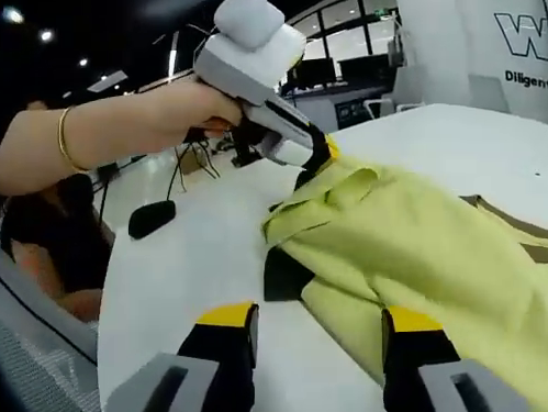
[request] Camera distance of the point at [223, 43]?
[reply] 12.8 centimeters.
[request] Give an estimate of the distance between the point at [389, 289] and the point at [237, 114].
[reply] 16.4 centimeters.
[request] Out of the point at [364, 62] and the point at [217, 368], which is closer in?
[reply] The point at [217, 368].
